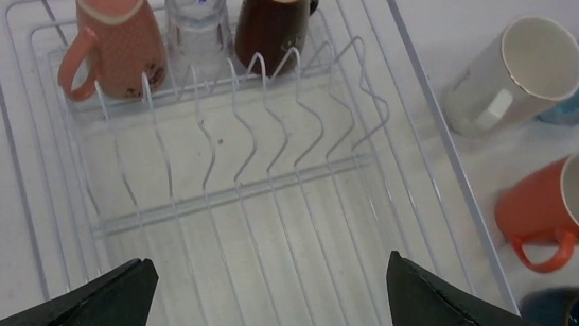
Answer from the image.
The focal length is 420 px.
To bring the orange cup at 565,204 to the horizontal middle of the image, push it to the left.
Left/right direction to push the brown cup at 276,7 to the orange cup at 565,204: right.
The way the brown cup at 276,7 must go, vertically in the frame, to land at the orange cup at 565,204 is down.
